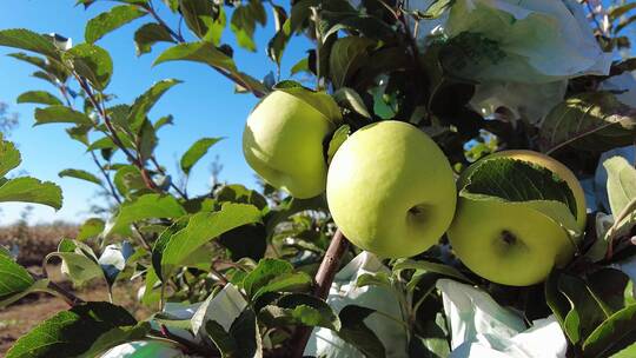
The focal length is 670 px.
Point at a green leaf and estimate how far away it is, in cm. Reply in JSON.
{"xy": [517, 183], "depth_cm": 37.2}
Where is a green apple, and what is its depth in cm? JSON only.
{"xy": [515, 231], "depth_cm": 39.3}
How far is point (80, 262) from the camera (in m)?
0.466
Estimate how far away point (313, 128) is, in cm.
42.8
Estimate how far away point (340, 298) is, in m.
0.493
